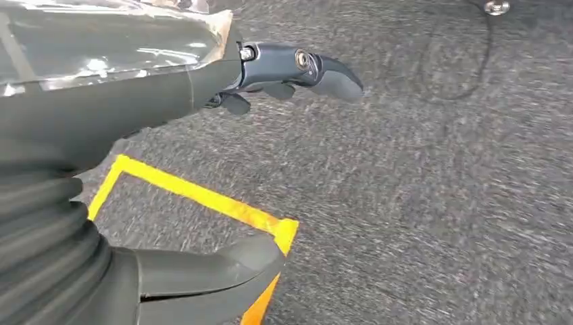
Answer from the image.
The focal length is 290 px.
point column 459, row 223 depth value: 0.27 m.
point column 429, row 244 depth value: 0.27 m.
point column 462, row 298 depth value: 0.26 m.
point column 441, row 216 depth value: 0.27 m.
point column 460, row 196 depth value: 0.27 m.
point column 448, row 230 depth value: 0.27 m.
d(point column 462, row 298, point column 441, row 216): 0.07 m.
